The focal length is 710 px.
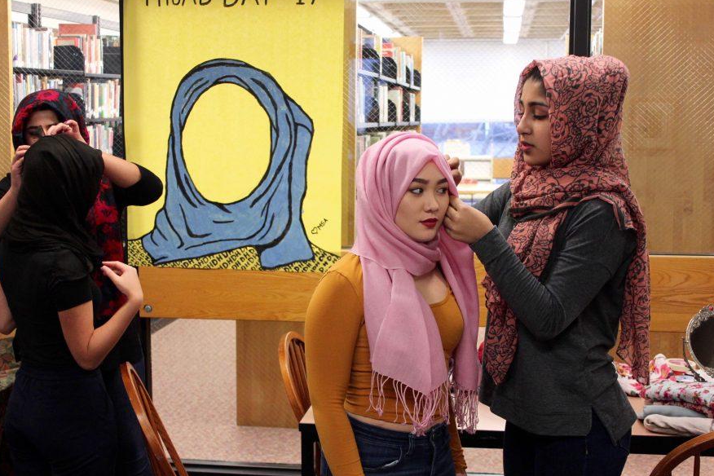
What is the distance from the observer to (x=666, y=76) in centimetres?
272

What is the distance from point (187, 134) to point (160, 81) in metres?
0.24

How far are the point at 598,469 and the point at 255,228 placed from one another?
178cm

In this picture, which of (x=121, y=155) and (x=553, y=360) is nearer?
(x=553, y=360)

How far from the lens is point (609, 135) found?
4.77 feet

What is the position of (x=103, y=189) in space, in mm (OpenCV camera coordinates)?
(-731, -140, 2049)

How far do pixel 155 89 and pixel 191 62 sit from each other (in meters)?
0.19

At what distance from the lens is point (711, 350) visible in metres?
2.12

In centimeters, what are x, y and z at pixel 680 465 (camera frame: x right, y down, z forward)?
(139, 98, 304)

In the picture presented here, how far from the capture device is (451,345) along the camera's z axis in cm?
147

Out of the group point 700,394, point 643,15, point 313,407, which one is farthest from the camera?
point 643,15

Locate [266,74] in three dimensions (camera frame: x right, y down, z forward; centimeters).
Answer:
(-36, -65, 281)

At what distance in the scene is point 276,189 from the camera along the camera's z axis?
2.86 metres

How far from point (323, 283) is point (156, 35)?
1911 mm

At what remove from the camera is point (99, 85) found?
3599 millimetres

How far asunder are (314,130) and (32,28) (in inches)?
80.2

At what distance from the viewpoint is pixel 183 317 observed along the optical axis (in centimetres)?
293

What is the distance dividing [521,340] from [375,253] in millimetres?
363

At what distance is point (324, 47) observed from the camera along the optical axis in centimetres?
278

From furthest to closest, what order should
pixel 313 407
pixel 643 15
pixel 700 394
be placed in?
pixel 643 15 → pixel 700 394 → pixel 313 407

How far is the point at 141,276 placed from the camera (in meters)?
2.95

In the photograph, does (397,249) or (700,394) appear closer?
(397,249)

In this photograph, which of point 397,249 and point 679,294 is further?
point 679,294
